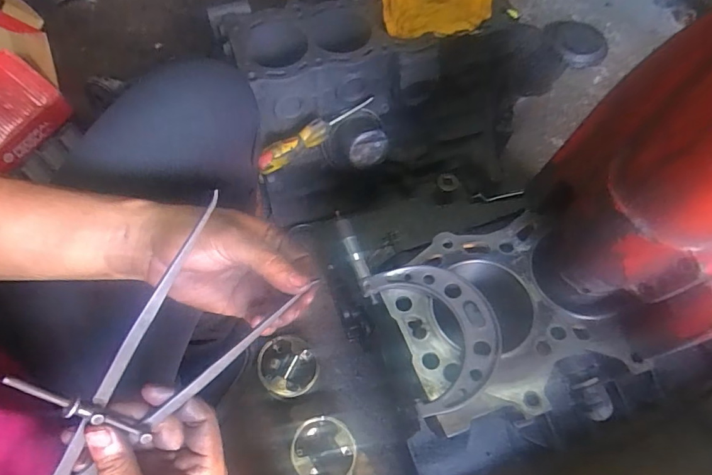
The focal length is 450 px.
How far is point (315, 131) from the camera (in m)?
0.647
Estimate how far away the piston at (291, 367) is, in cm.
68.1
